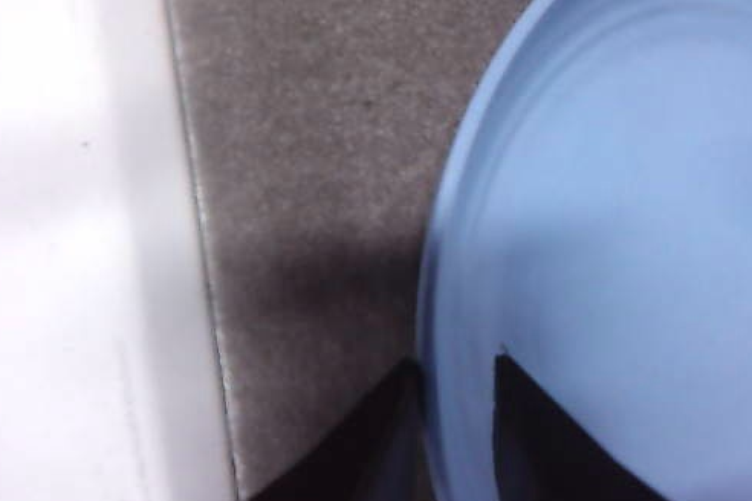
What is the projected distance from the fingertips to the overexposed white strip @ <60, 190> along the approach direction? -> Counting only the direction the gripper points, the overexposed white strip @ <60, 190> is ahead of the jaw tips by 18 mm.
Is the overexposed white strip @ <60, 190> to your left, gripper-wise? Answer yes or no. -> Yes.
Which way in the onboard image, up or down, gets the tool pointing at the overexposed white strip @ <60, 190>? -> In the wrist camera frame, the gripper points at the overexposed white strip @ <60, 190> by going up.
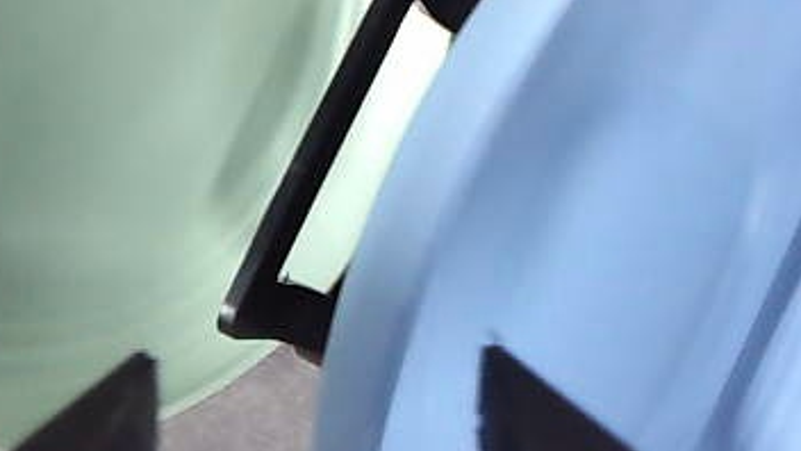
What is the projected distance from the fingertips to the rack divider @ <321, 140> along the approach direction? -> Counting only the direction the gripper points, the rack divider @ <321, 140> is ahead of the jaw tips by 111 mm.
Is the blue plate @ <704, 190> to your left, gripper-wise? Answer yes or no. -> No.
